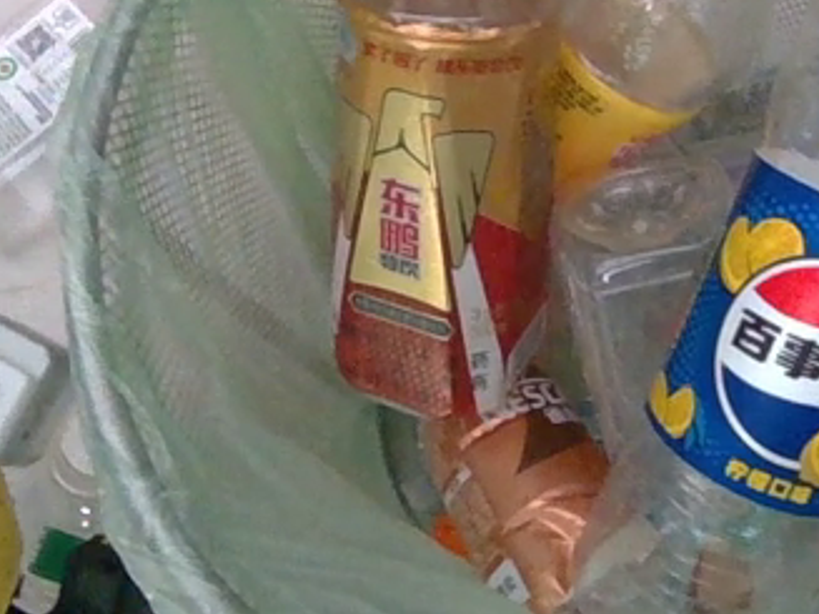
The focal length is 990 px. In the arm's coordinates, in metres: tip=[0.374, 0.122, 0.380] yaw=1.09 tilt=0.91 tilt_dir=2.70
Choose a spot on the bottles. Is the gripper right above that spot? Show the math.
Bottles: at (817, 339)
Where the gripper would land: (536, 597)
Offset right in the picture ≈ 0.068 m
Offset up in the picture ≈ 0.052 m
Picture right, in the arm's axes = (cos(yaw), sin(yaw)) = (cos(1.09), sin(1.09)) = (0.462, 0.887)
Picture up, in the arm's axes = (-sin(yaw), cos(yaw)) = (-0.887, 0.462)
Move = offset right × picture right + offset up × picture up = 0.068 × (0.462, 0.887) + 0.052 × (-0.887, 0.462) = (-0.015, 0.084) m
New position = tip + move = (0.374, 0.122) + (-0.015, 0.084) = (0.359, 0.206) m
Distance to move = √((-0.015)² + 0.084²) = 0.085 m
Lined up (within 0.02 m)? 0.085 ≥ 0.02, so no
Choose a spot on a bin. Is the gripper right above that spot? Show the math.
Bin: at (128, 214)
Where the gripper would land: (536, 597)
Offset right in the picture ≈ -0.086 m
Offset up in the picture ≈ 0.072 m
Picture right, in the arm's axes = (cos(yaw), sin(yaw)) = (cos(1.09), sin(1.09)) = (0.462, 0.887)
Picture up, in the arm's axes = (-sin(yaw), cos(yaw)) = (-0.887, 0.462)
Move = offset right × picture right + offset up × picture up = -0.086 × (0.462, 0.887) + 0.072 × (-0.887, 0.462) = (-0.104, -0.043) m
New position = tip + move = (0.374, 0.122) + (-0.104, -0.043) = (0.270, 0.079) m
Distance to move = √((-0.104)² + (-0.043)²) = 0.113 m
Lined up (within 0.02 m)? 0.113 ≥ 0.02, so no
